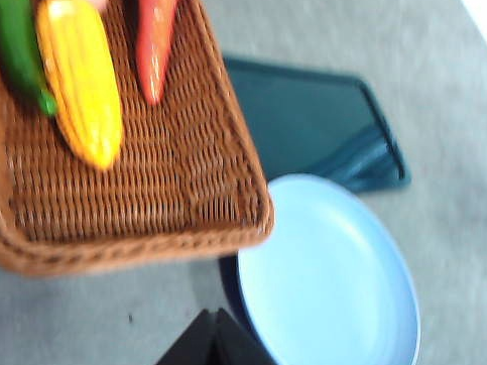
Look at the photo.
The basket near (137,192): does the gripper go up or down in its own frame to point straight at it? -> Down.
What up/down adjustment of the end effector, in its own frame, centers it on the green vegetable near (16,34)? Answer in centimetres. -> Up 7.4 cm.
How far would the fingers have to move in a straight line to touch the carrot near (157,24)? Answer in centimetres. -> 31.2 cm.
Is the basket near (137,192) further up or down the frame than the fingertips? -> Up.
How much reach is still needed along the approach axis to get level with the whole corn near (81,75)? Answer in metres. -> 0.210 m.
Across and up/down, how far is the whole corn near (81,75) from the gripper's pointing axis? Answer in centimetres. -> Left 8.9 cm and up 4.9 cm.
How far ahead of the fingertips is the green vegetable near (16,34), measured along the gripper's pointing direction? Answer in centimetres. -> 22.9 cm.
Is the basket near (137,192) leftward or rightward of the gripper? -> Left.
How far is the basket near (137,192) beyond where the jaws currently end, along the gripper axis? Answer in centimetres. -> 22.2 cm.
